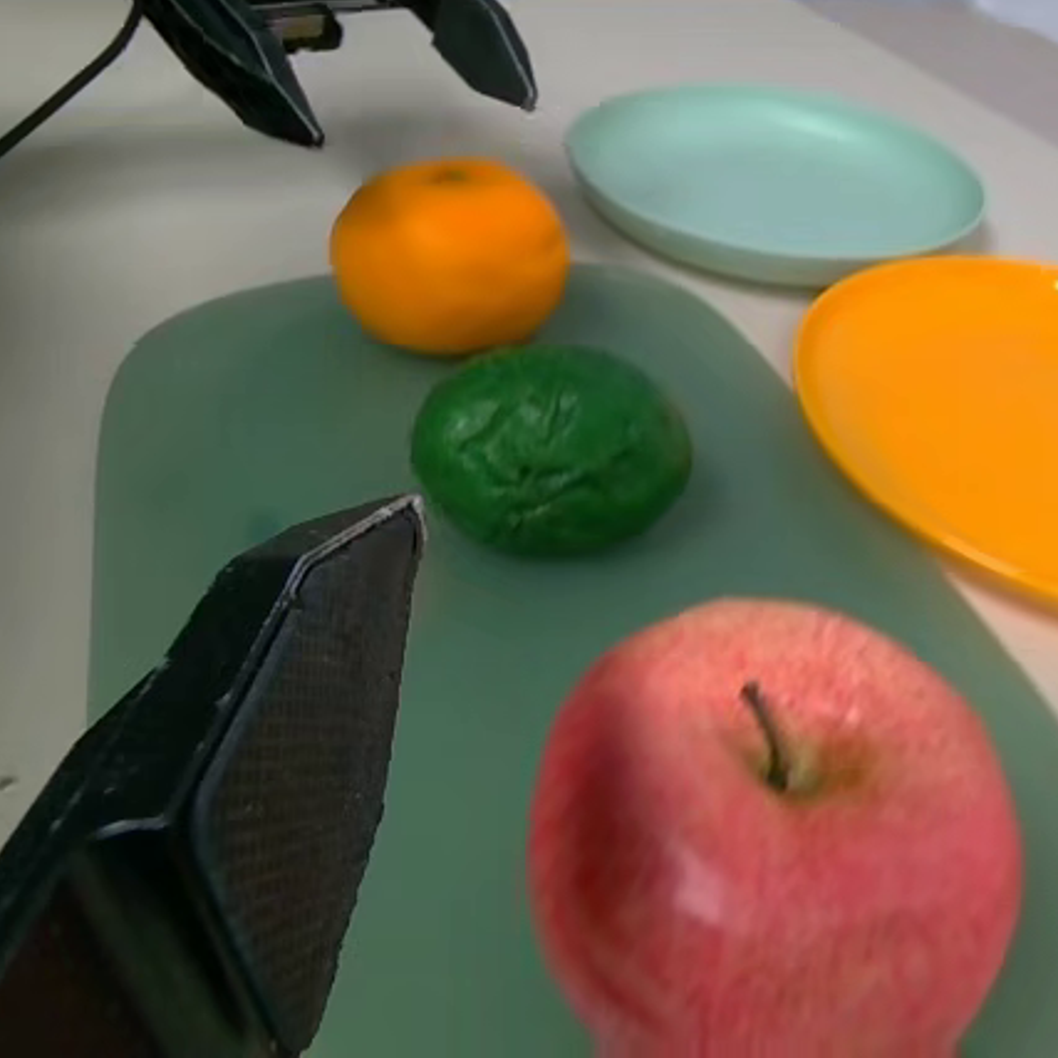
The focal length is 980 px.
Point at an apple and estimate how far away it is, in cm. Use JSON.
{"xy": [776, 831], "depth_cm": 13.0}
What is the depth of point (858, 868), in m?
0.127
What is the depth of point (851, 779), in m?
0.139
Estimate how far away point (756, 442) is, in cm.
31.4
